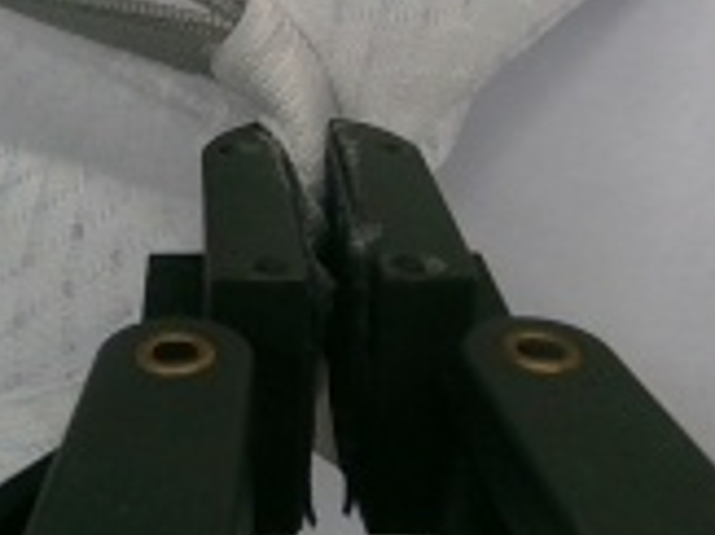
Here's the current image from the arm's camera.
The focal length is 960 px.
Q: What's the depth to the point at (168, 177) (centimeters)? Leave out the unit.
A: 15.0
Q: The point at (177, 234) — depth (centimeters)? Leave out the unit.
A: 14.3
Q: What distance is the point at (274, 418) from the camera at (centimeters)? Leave out the unit.
A: 7.9
